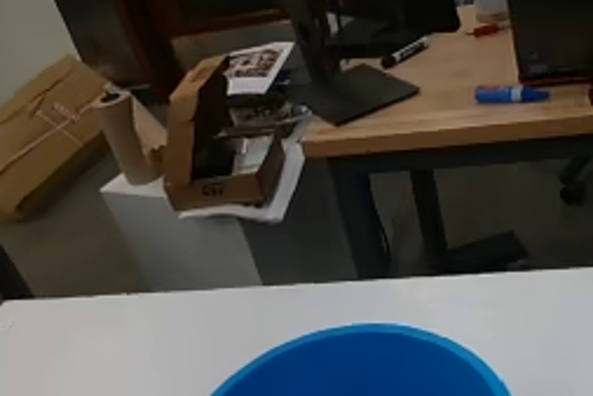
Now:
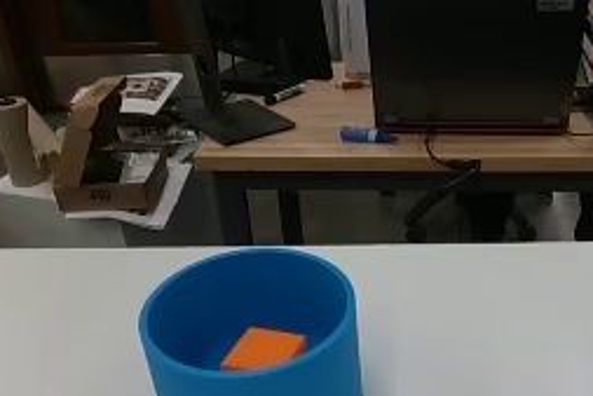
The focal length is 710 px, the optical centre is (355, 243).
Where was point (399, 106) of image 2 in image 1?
[549, 53]
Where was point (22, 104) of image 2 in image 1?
[126, 97]
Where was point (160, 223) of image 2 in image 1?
[278, 216]
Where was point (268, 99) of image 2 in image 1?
[386, 61]
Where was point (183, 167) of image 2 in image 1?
[299, 149]
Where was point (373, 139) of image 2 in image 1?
[518, 98]
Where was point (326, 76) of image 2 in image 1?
[452, 27]
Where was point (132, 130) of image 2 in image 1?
[245, 111]
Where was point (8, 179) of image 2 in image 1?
[123, 177]
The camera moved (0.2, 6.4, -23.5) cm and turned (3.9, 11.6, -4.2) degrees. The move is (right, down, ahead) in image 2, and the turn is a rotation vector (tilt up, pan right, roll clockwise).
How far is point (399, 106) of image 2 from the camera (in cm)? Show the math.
Same point in image 1: (549, 53)
Lens distortion: small
With the camera's turn undone = (549, 53) rotated by (-3.9, -11.6, 4.2) degrees = (410, 118)
Disparity in y = 118 - 106 = 12 px
Pixels from centre = 118 - 243 = -125 px
Depth = (focal length * move down - pixels from centre * move ahead) / disparity = (710 * 6.4 - (-125) * (-23.5)) / 12 = (4544 - 2937.5) / 12 = 1606.5 / 12 = 133.9 cm
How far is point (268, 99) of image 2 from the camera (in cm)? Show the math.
Same point in image 1: (386, 61)
Lens distortion: small
With the camera's turn undone = (386, 61) rotated by (-3.9, -11.6, 4.2) degrees = (253, 108)
Disparity in x = 253 - 268 = -15 px
Pixels from centre = 253 - 355 = -102 px
Depth = (focal length * move right - pixels from centre * move ahead) / disparity = (710 * 0.2 - (-102) * (-23.5)) / (-15) = (142 - 2397) / (-15) = -2255 / (-15) = 150.3 cm
